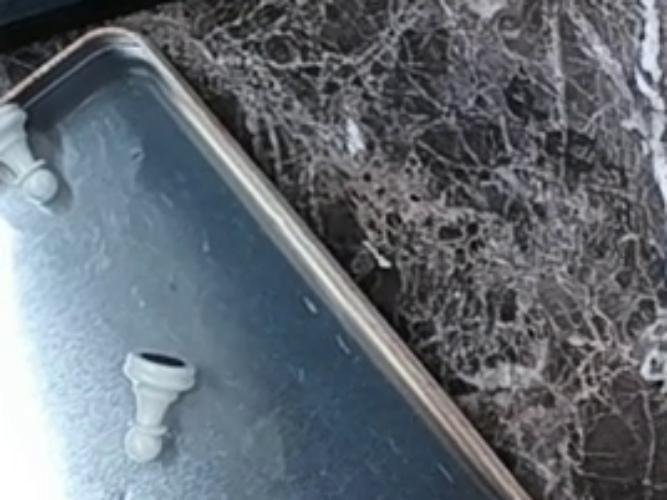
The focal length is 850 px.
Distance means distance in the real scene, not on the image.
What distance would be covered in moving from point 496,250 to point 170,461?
92 mm

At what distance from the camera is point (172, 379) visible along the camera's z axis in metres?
0.182

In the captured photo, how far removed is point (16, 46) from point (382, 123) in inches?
3.78

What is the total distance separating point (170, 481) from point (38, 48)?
11.4cm

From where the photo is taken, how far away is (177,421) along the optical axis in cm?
19.3

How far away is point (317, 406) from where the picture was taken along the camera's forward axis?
196 millimetres

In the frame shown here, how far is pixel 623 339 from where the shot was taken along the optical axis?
0.204 metres

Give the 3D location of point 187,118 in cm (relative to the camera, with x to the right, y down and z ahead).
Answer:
(-3.5, -3.2, 20.5)

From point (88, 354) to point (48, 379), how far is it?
0.038 ft

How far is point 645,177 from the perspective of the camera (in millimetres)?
211

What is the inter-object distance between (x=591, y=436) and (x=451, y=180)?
72mm

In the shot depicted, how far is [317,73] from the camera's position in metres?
0.211

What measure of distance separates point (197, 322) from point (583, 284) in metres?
0.094

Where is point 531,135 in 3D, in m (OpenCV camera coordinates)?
(0.050, -0.028, 0.211)

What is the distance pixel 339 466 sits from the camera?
194mm

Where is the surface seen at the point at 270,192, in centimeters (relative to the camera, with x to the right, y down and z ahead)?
(-1.4, -1.3, 19.4)

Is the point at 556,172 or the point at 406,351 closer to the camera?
the point at 406,351

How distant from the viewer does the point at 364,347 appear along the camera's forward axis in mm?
198

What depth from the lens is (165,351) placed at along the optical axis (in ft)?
0.642
